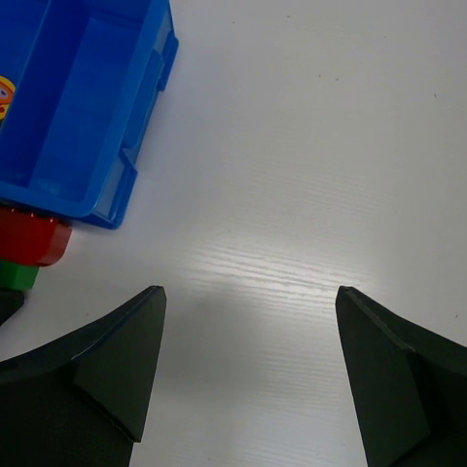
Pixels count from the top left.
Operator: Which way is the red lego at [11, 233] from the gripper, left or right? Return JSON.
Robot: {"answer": "left"}
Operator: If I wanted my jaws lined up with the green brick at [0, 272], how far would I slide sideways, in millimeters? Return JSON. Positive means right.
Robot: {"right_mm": -192}
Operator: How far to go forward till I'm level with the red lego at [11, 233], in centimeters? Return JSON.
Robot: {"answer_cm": 11.5}
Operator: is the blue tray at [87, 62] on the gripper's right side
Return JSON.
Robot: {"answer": false}
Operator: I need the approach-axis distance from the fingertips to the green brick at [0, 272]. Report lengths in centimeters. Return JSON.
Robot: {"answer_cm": 9.0}
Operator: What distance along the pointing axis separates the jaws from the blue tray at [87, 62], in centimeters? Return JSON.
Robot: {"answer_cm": 26.7}
